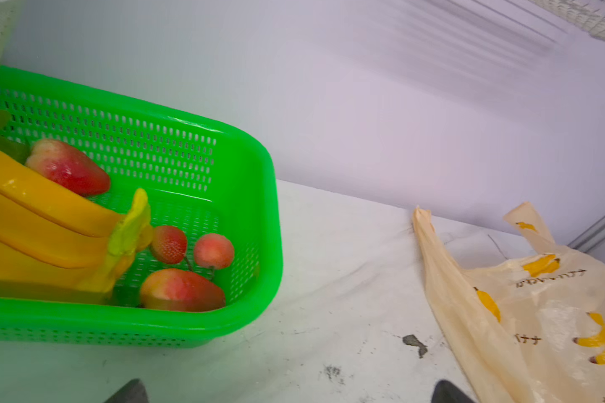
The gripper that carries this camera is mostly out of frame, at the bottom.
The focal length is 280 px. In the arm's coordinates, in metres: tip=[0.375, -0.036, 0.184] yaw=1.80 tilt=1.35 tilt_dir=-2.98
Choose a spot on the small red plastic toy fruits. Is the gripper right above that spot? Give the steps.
Small red plastic toy fruits: at (169, 244)
Spot straight below the gripper: below the image
Offset right in the image ≈ -0.087 m
Offset up in the image ≈ 0.175 m
Image right, in the arm's axes = (cos(yaw), sin(yaw)) = (cos(1.80), sin(1.80)) = (-0.227, 0.974)
Image up, in the arm's axes = (-sin(yaw), cos(yaw)) = (-0.974, -0.227)
Move = offset right × image right + offset up × image up = -0.087 × (-0.227, 0.974) + 0.175 × (-0.974, -0.227) = (-0.151, -0.124) m
New position = tip + move = (0.375, -0.036) + (-0.151, -0.124) = (0.224, -0.160) m
Distance to move = √((-0.151)² + (-0.124)²) = 0.195 m
Lined up (within 0.02 m)? 0.195 ≥ 0.02, so no
